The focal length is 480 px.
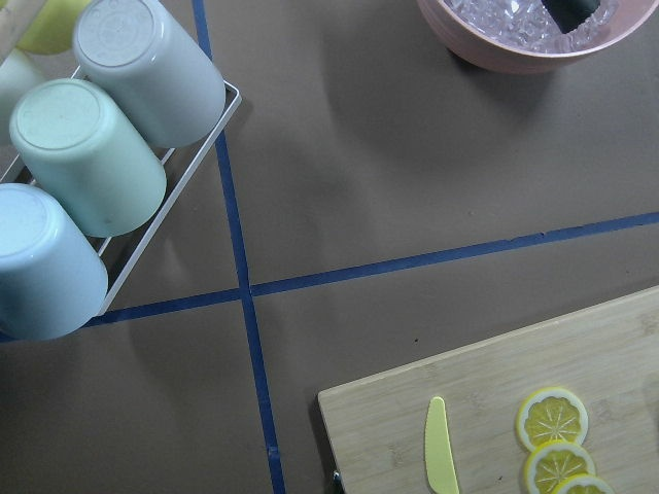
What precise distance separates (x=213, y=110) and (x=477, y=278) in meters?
0.258

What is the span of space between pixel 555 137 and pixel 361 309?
236 millimetres

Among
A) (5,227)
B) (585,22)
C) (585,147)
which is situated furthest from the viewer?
(585,147)

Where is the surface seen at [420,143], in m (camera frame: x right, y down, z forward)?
(0.081, -0.095, 0.430)

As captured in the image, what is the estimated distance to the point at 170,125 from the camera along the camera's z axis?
0.314 metres

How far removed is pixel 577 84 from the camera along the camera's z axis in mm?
441

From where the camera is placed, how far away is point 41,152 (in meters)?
0.262

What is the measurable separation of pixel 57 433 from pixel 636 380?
0.486 metres

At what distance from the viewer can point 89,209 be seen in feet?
0.969

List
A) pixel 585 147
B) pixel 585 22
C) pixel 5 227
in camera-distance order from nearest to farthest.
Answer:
pixel 5 227, pixel 585 22, pixel 585 147

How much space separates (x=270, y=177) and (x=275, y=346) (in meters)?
0.147

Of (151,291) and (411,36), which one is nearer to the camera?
(151,291)

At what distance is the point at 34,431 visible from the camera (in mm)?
393

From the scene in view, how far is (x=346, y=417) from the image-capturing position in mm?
392

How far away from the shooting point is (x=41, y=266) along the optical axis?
25.9 cm

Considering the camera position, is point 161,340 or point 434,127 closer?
point 161,340

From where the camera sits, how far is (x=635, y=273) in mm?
425

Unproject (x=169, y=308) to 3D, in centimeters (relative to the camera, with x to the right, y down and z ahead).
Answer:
(-13.7, 5.0, 40.7)

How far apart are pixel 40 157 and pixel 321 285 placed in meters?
0.229

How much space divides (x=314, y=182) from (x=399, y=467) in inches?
9.79

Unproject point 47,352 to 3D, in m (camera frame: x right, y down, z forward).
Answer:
(-0.236, 0.086, 0.400)

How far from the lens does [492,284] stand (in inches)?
16.51

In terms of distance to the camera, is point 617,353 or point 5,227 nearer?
point 5,227
